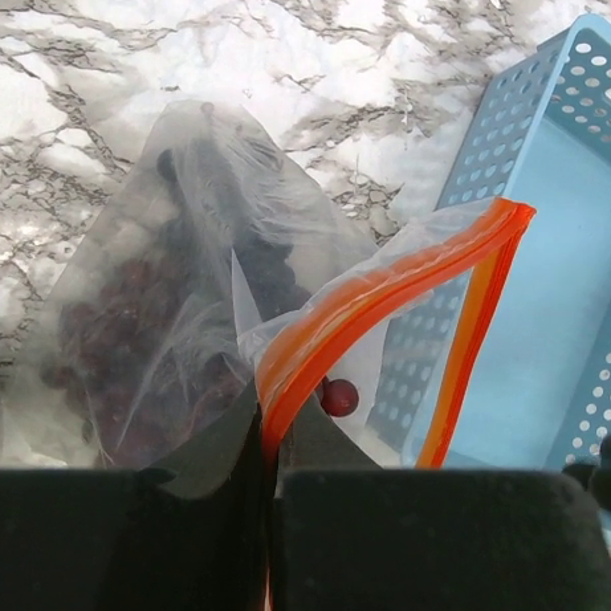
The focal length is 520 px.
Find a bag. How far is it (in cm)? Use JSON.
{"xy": [218, 239], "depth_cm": 31.8}
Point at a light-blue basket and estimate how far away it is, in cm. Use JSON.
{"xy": [610, 305], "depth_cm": 44.5}
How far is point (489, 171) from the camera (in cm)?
33.0
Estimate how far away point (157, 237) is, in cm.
31.2
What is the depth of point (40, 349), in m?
0.296
